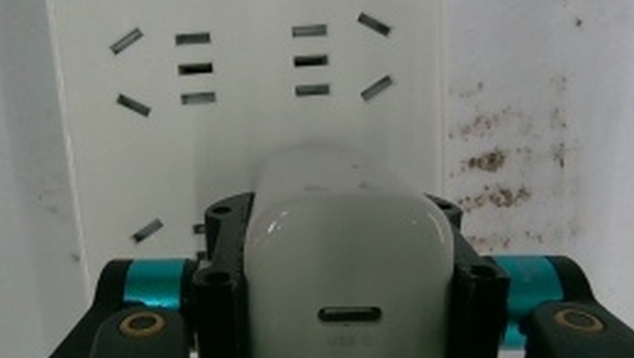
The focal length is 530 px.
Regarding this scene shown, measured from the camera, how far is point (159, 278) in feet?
0.272

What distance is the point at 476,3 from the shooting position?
0.149 metres

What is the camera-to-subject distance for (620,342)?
0.068 metres

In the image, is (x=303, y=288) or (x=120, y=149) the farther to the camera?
(x=120, y=149)

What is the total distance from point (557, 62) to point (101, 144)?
123 mm

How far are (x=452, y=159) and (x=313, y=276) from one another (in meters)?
0.088

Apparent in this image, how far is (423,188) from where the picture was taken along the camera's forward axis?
0.124 metres

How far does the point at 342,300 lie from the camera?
0.077 metres

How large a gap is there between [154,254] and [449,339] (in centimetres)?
6.9

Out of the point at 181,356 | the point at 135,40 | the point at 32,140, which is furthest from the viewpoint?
the point at 32,140

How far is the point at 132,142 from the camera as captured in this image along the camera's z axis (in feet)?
0.378

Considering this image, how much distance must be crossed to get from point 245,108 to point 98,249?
0.046 metres

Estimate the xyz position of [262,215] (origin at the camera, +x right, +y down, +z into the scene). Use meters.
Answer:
(-0.008, 0.005, 0.076)

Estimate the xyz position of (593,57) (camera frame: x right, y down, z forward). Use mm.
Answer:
(76, -33, 155)

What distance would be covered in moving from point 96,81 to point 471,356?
0.301 feet

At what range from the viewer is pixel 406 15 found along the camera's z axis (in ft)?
0.390

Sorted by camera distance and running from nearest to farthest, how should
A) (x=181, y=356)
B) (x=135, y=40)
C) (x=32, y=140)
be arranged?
(x=181, y=356) → (x=135, y=40) → (x=32, y=140)

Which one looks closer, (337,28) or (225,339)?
(225,339)

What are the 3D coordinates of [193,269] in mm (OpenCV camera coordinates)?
(-20, 15, 86)

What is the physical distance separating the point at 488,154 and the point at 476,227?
0.069 ft

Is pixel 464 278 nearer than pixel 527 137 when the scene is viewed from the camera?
Yes

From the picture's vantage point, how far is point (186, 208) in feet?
0.388

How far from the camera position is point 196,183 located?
0.118 metres
